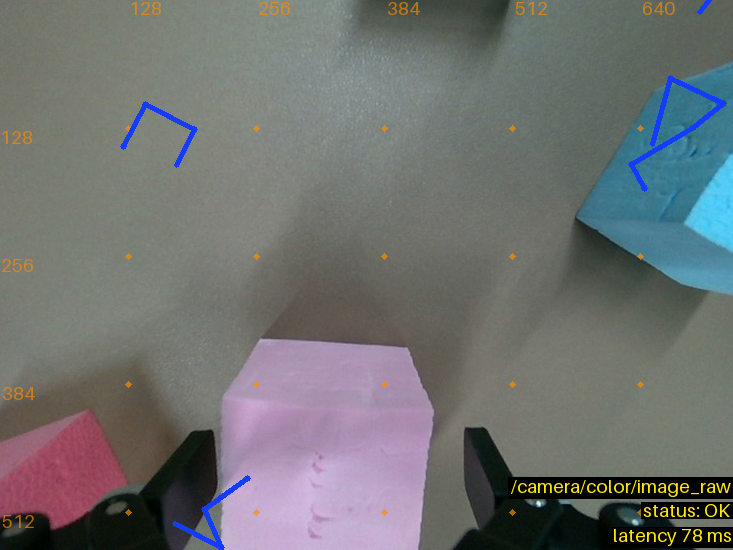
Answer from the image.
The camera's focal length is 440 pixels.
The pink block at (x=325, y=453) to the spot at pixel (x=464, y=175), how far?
4.6 inches.

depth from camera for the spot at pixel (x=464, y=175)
7.0 inches.

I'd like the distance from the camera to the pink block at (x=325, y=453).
5.2 inches.

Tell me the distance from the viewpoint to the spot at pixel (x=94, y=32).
6.4 inches.

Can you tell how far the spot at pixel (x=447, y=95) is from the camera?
6.8 inches.

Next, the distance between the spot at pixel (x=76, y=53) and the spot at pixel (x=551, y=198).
7.6 inches.

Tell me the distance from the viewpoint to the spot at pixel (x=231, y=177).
6.9 inches.

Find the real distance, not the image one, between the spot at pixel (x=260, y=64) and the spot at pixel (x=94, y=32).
2.4 inches.

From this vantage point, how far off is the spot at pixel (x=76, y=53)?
6.5 inches.

